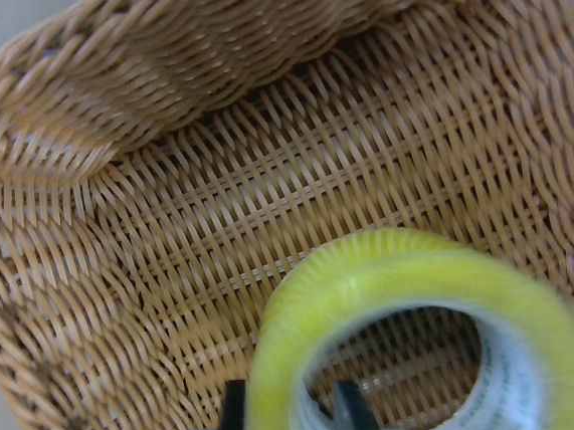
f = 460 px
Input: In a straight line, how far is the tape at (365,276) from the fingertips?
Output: 5.3 centimeters
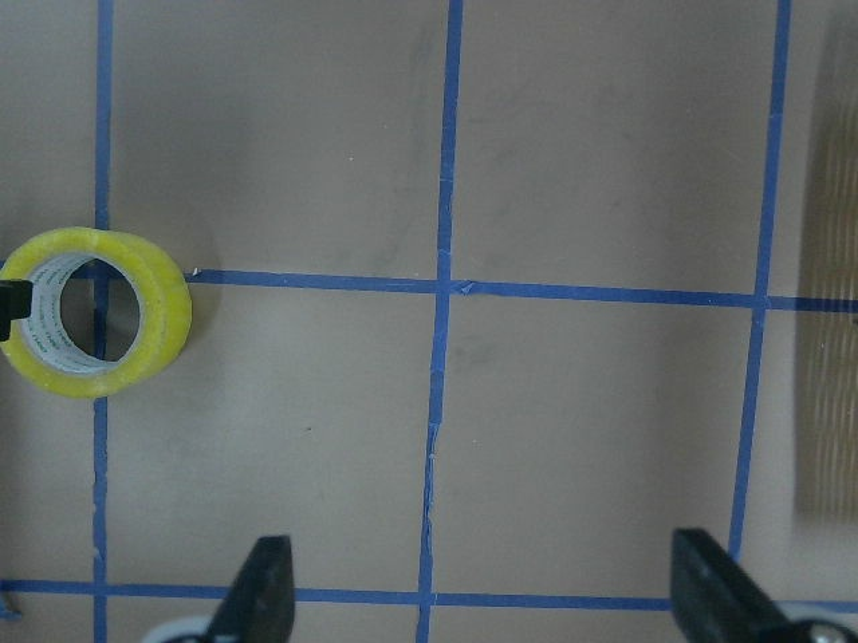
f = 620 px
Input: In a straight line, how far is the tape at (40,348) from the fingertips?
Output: 37.1 centimeters
